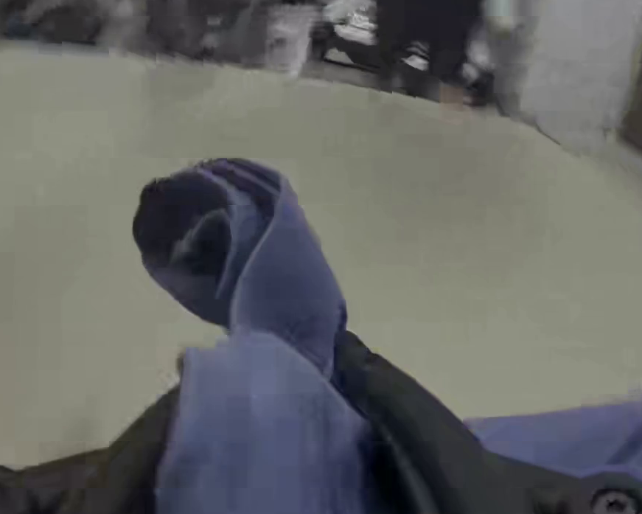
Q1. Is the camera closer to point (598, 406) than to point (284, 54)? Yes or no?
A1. yes

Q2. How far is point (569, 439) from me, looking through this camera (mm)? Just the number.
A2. 248

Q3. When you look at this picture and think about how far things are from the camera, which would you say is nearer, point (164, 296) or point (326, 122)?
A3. point (164, 296)

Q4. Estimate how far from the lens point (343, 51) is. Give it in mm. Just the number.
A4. 3379

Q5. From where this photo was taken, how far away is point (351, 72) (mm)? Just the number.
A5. 3350

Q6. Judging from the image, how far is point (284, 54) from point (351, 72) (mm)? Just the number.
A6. 706

